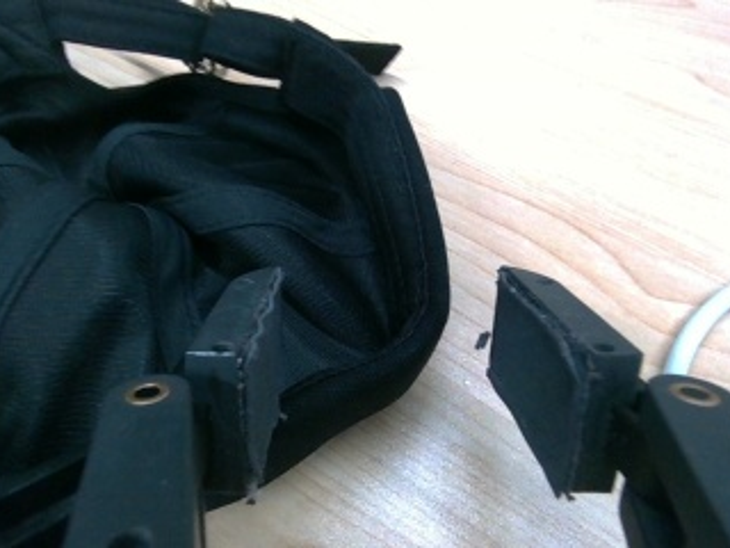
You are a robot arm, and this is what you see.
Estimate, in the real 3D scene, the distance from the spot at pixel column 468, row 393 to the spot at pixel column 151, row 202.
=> Roughly 0.113 metres
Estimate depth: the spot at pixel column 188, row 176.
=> Roughly 0.153 metres
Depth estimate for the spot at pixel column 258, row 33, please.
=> Roughly 0.164 metres
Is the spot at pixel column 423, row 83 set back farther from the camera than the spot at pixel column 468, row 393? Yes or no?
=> Yes
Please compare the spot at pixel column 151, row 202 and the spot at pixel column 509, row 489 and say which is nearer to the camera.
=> The spot at pixel column 509, row 489
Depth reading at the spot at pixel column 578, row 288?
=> Roughly 0.155 metres
